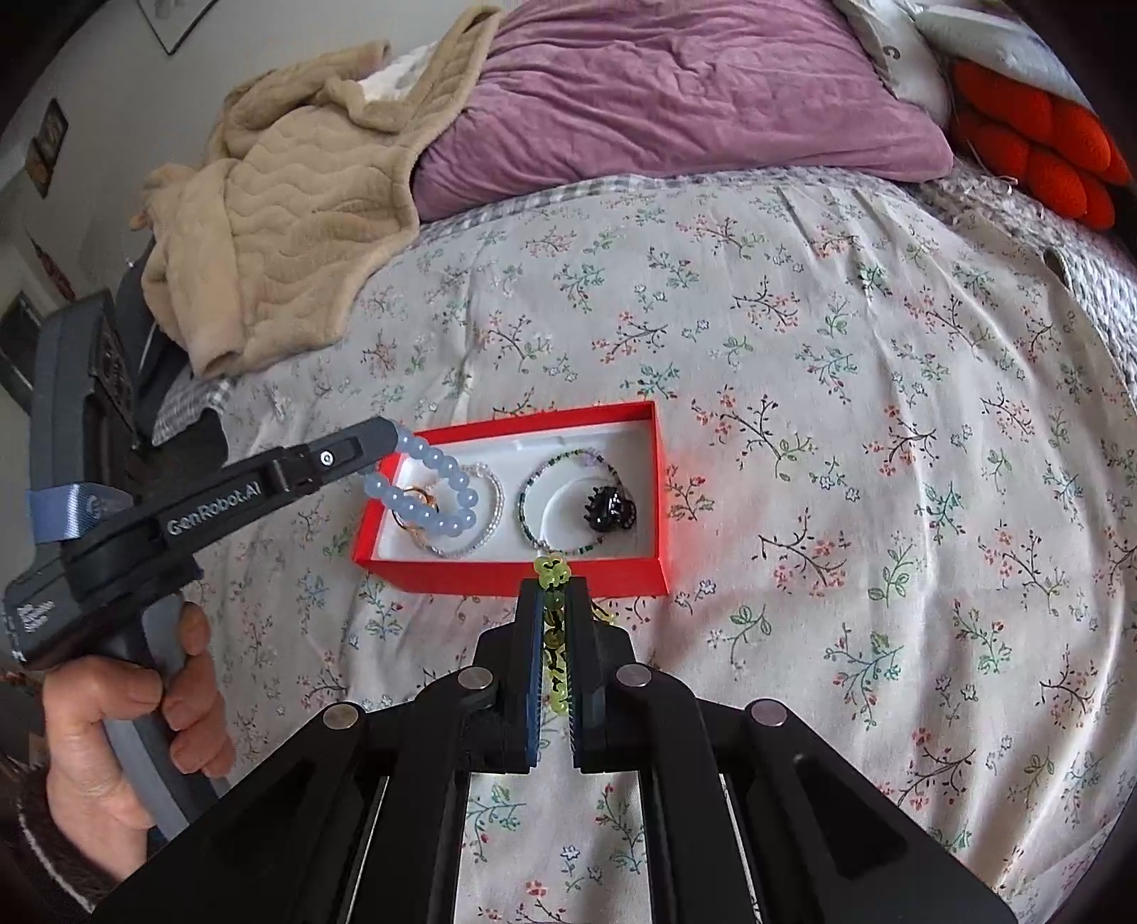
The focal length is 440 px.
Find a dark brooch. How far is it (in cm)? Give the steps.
Pixel: (610, 508)
Endpoints: (585, 509), (635, 509)
Size in the image = 635 - 585 = 50 px
Actual size ≈ 2.6 cm
Distance = focal length * actual size / size in the image = 440 * 2.6 / 50 = 22.9 cm
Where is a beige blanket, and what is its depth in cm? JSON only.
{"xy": [270, 239], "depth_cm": 58.5}
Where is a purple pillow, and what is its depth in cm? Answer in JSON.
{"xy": [605, 110], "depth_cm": 42.4}
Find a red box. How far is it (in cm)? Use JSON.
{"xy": [625, 576], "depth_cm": 20.8}
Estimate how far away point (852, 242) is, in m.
0.273
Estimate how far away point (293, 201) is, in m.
0.577
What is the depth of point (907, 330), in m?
0.243
